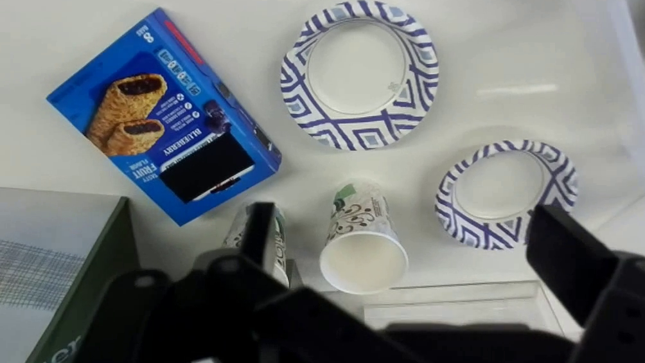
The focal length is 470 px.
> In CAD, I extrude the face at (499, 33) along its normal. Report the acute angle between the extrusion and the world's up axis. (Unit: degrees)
0°.
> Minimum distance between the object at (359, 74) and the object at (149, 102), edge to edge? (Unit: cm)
3.6 cm.
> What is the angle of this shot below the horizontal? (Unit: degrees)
55°.
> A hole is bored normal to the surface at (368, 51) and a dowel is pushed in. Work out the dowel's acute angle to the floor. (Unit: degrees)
89°.
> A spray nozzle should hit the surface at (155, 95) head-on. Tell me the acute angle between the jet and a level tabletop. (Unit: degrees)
88°.
